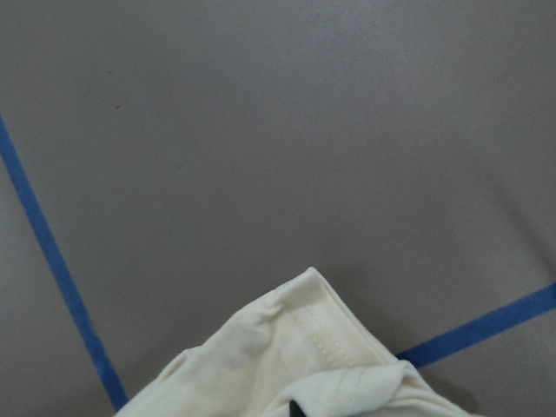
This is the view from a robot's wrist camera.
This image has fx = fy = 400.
How far is the surface at x=205, y=25 away from the surface at x=276, y=162?
[A] 3.9 cm
[B] 8.5 cm
[C] 2.7 cm
[D] 5.8 cm
=> B
Tell me the distance from the viewpoint to the surface at x=379, y=349.
[A] 17.6 cm
[B] 30.6 cm
=> A
Depth estimate for the surface at x=276, y=162, please.
[A] 20.5 cm
[B] 42.0 cm
[C] 10.0 cm
=> A
Find the depth of the surface at x=135, y=258.
[A] 14.3 cm
[B] 9.3 cm
[C] 33.5 cm
[D] 21.9 cm
=> D
Depth estimate for the surface at x=62, y=28, please.
[A] 23.5 cm
[B] 45.7 cm
=> A
camera to the surface at x=205, y=25 distance pls
[A] 14.5 cm
[B] 32.4 cm
[C] 9.8 cm
[D] 21.7 cm
=> D
In the actual world, the surface at x=362, y=198 is how far from the surface at x=379, y=349?
[A] 10.1 cm
[B] 7.0 cm
=> B
